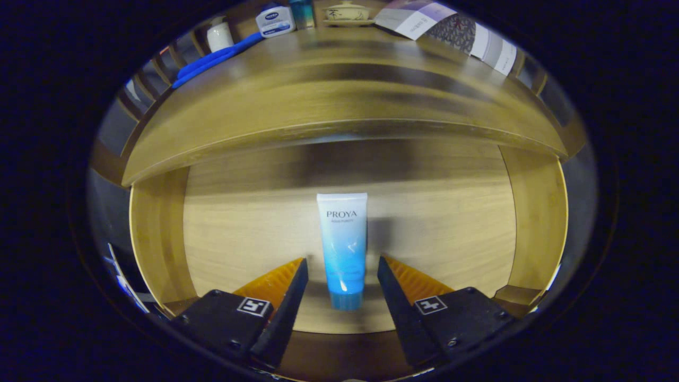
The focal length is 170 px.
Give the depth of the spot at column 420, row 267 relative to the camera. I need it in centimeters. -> 14.1 cm
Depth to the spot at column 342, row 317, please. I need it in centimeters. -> 13.4 cm
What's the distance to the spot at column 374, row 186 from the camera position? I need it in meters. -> 0.162 m
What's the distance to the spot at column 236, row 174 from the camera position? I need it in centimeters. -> 17.2 cm
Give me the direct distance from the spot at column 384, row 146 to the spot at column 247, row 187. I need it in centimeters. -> 15.8 cm
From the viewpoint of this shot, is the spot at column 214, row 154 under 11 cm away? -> Yes
